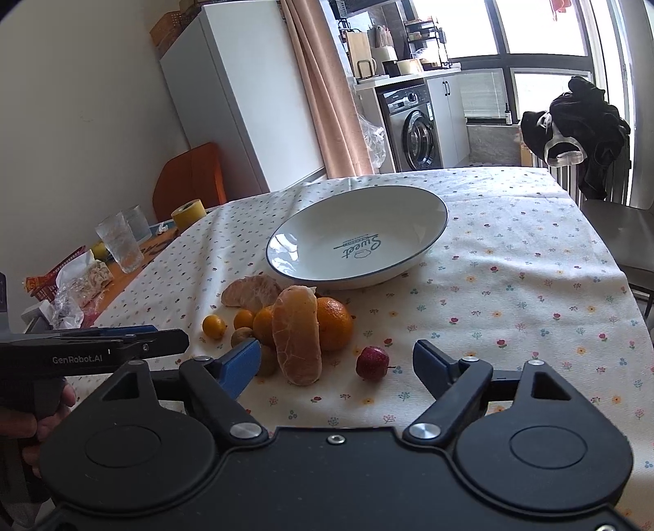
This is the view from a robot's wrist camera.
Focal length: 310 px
Prompt: If the arm swaps the places of the yellow tape roll and the small red fruit at <373, 360>, which way does the small red fruit at <373, 360> travel in the image, left or right?
Response: left

Prompt: If the yellow tape roll and the small red fruit at <373, 360> swapped places, which one would move leftward in the picture, the small red fruit at <373, 360> or the yellow tape roll?
Response: the small red fruit

Prompt: If y counts upward from the bottom of the image, does max(y of the yellow tape roll, y of the small round orange fruit at <334, 321>) equal the y of the yellow tape roll?
Response: yes

Prompt: If this image loads line by line from the top down, which of the small red fruit at <373, 360> or the yellow tape roll appears on screen first?
Response: the yellow tape roll

Prompt: Would the yellow tape roll need a longer hook than the small red fruit at <373, 360> to pull it in to the camera?
Response: yes

